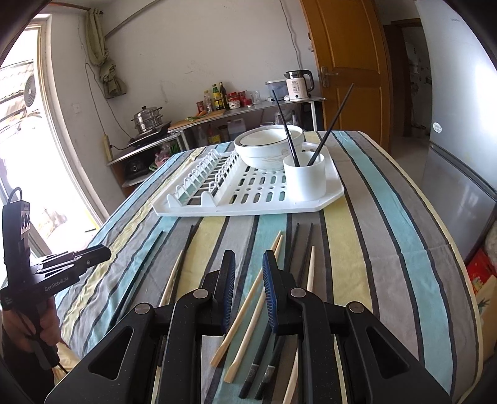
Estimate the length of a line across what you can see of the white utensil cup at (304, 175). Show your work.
Physical size: about 6.3 cm
Endpoints: (285, 178), (325, 173)
Size in the image = sqrt((325 - 285)^2 + (178 - 173)^2) = 40 px
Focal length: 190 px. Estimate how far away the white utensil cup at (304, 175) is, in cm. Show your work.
Depth = focal length * physical size / size in the image = 190 * 6.3 / 40 = 29.9 cm
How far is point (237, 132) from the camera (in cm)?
159.9
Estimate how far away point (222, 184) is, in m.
0.382
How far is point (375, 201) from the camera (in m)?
0.275
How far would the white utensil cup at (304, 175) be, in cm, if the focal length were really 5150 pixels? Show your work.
Depth = focal length * physical size / size in the image = 5150 * 6.3 / 40 = 811.1 cm
